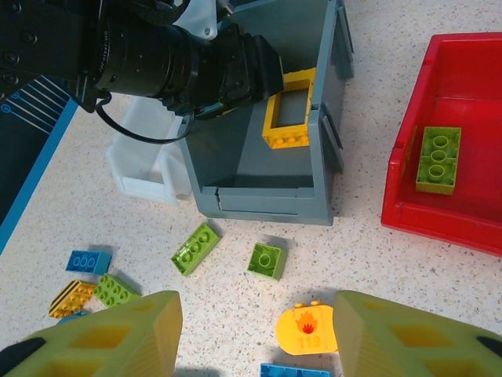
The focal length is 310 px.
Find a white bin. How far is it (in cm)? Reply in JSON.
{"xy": [145, 169], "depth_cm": 48.6}
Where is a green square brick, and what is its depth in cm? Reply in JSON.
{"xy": [267, 261], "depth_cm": 33.1}
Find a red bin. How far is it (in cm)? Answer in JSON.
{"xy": [463, 71], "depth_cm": 29.6}
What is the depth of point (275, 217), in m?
0.318
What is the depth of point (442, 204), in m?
0.292
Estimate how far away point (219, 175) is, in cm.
38.6
